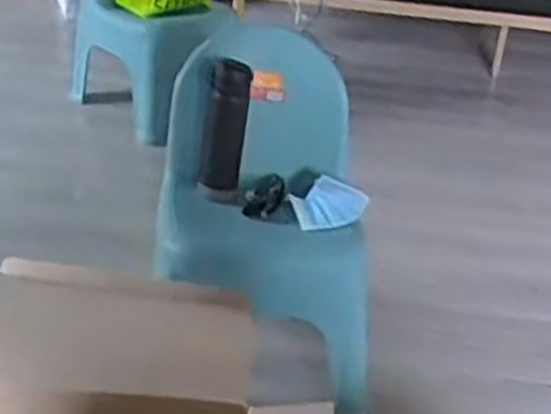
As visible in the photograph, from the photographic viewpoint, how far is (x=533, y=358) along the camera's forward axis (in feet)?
5.620

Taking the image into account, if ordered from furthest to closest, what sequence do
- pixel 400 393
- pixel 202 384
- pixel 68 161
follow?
pixel 68 161, pixel 400 393, pixel 202 384

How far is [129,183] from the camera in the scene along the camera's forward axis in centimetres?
219.7

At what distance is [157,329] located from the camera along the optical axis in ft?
2.853

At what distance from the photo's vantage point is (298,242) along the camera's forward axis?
4.718 ft

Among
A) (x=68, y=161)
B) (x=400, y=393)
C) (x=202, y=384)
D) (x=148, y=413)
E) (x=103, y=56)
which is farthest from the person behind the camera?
(x=103, y=56)

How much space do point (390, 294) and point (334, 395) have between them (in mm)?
337

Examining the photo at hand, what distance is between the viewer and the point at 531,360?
1706 mm

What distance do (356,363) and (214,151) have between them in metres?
0.447

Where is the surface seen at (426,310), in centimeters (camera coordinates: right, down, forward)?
(31.7, 21.6, 176.7)

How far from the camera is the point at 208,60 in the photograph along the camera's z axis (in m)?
1.483

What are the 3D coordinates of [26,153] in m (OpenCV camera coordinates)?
(-0.666, -0.143, 2.304)

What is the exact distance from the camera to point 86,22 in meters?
2.464

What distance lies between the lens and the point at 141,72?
7.808 ft

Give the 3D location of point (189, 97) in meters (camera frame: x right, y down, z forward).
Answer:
(-0.149, -0.191, 1.490)

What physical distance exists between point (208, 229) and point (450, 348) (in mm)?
592

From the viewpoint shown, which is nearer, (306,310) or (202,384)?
(202,384)

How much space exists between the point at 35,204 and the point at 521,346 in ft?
3.861

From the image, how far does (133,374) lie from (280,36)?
2.709 feet

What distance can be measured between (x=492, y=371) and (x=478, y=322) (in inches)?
5.83

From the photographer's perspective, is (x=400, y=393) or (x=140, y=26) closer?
(x=400, y=393)

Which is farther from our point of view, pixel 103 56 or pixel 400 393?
pixel 103 56

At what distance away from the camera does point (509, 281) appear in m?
1.985
